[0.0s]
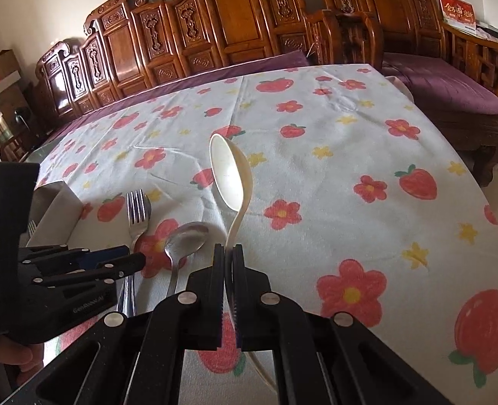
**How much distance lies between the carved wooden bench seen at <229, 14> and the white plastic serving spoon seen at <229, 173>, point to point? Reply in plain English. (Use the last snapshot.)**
~46.1 inches

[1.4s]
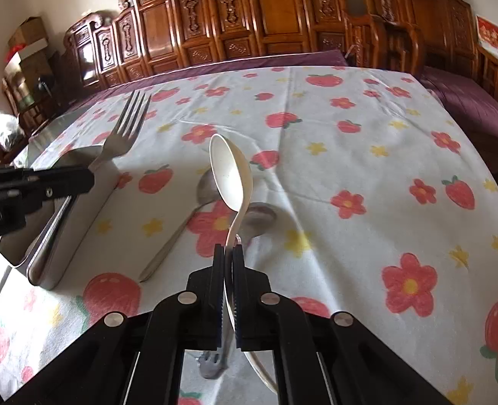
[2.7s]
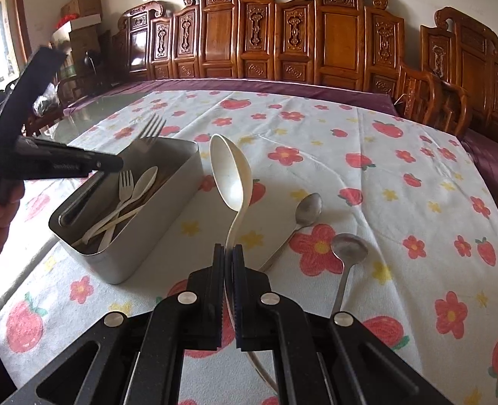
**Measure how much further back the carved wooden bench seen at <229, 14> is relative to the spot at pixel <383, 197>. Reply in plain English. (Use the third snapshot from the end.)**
Estimated 26.9 inches.

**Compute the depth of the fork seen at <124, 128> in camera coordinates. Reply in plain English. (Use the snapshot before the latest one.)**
Estimated at 6.4 inches.

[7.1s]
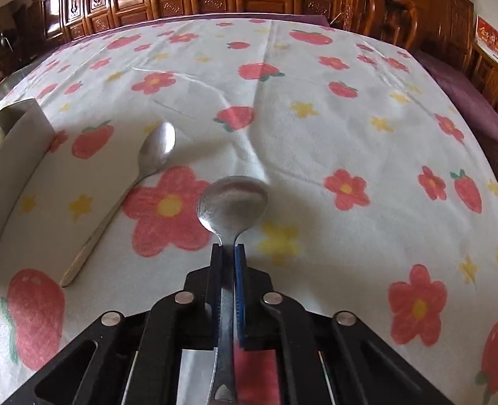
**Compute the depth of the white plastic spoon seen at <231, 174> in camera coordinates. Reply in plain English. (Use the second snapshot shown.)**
Close to 6.4 inches.

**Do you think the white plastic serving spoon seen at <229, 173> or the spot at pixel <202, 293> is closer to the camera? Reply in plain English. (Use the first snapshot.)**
Closer: the spot at pixel <202, 293>

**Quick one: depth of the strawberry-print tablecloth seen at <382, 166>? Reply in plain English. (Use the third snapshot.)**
Looks like 13.7 inches.

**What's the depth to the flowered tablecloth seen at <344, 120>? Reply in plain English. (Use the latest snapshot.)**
About 7.9 inches from the camera.

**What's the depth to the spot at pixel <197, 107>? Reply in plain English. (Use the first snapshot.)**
Around 17.6 inches.

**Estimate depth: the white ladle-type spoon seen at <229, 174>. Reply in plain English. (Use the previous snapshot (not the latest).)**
About 6.4 inches.

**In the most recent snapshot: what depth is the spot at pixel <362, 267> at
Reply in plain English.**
5.0 inches.

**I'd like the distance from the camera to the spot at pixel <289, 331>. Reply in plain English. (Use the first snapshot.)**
Approximately 2.6 inches.

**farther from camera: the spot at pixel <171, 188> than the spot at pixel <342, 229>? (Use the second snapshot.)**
yes

